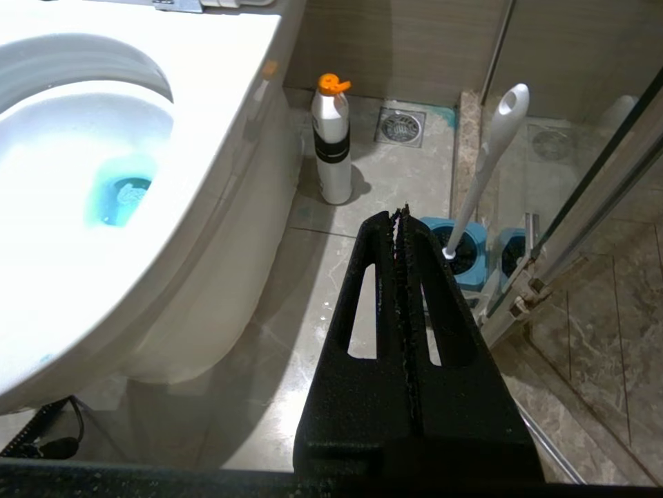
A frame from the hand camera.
<question>I need to know which of the spot at (x=554, y=243) and the spot at (x=208, y=206) is farther from the camera.
a: the spot at (x=208, y=206)
b: the spot at (x=554, y=243)</question>
<answer>a: the spot at (x=208, y=206)</answer>
<question>how far away is the toilet brush seen at (x=489, y=156) from the camera in this shot
a: 8.3 in
b: 16.7 in
c: 4.1 in
d: 2.0 in</question>
<answer>b: 16.7 in</answer>
<question>What distance is there between the toilet brush seen at (x=489, y=156) and the spot at (x=193, y=149)?
a: 6.3 in
b: 11.0 in</question>
<answer>b: 11.0 in</answer>
<question>Say the depth of the spot at (x=36, y=378).
a: 18.2 in
b: 12.7 in</question>
<answer>b: 12.7 in</answer>
<question>Would you say the spot at (x=244, y=104) is behind the spot at (x=164, y=97), depth-wise, from the camera's view?
a: No
b: Yes</question>
<answer>a: No</answer>
<question>How far away does the spot at (x=193, y=149) sit from the point where this was shot?
a: 16.4 in
b: 25.3 in</question>
<answer>a: 16.4 in</answer>
